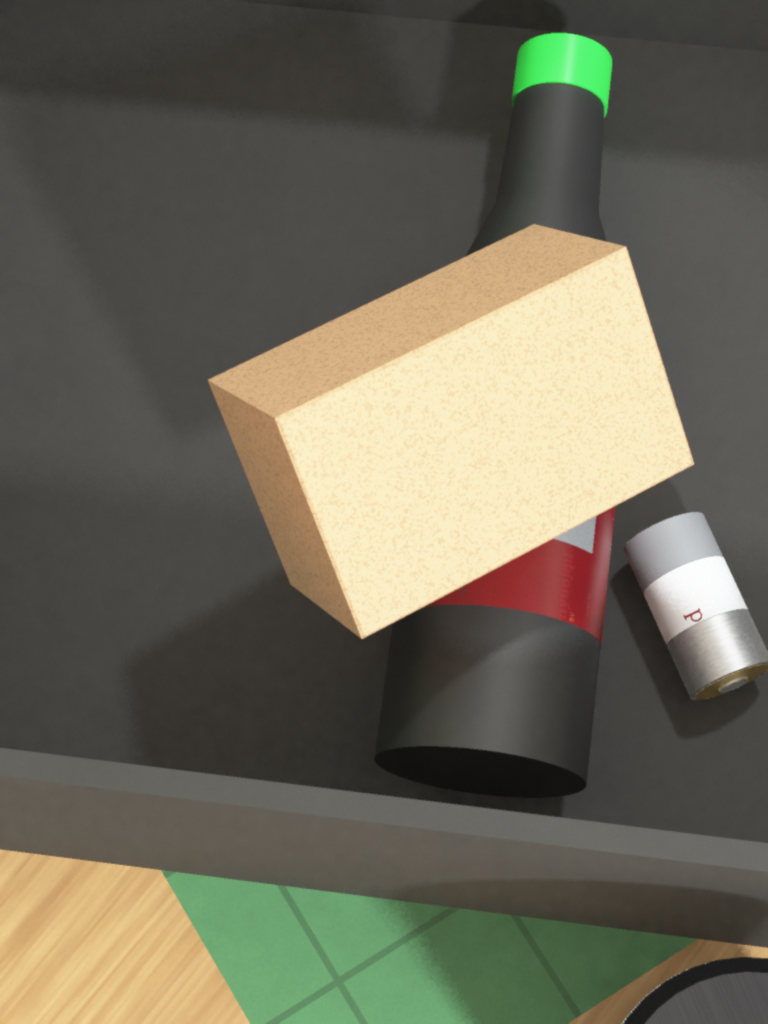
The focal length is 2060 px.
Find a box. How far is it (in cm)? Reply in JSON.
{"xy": [454, 423], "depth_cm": 51.3}
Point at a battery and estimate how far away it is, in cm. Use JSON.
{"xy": [697, 606], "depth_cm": 59.8}
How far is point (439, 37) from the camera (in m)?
0.693
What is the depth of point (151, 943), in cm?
60.0
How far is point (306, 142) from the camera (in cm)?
68.1
